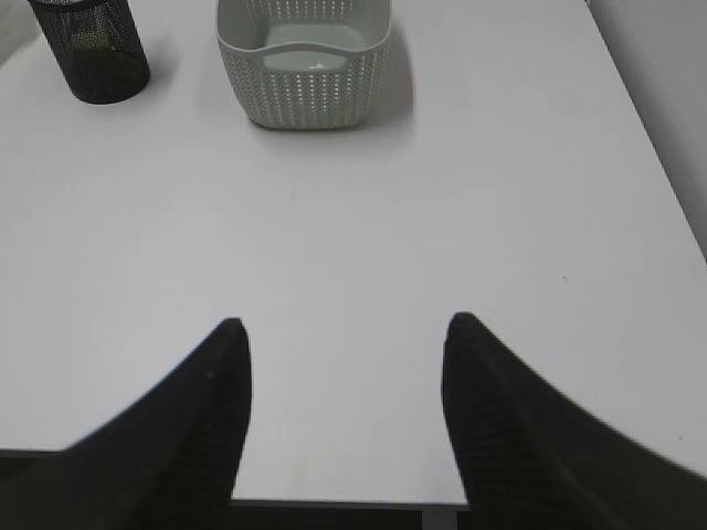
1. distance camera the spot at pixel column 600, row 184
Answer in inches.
I'd estimate 17.7 in.
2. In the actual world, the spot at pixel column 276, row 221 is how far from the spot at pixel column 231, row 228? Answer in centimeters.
Just about 3.5 cm.
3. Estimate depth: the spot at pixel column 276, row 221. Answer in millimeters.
The depth is 424 mm.
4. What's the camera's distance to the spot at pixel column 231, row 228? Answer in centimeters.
It's about 42.0 cm away.
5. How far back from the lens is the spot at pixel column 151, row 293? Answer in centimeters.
38.2 cm or so.
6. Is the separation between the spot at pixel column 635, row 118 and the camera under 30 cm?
no
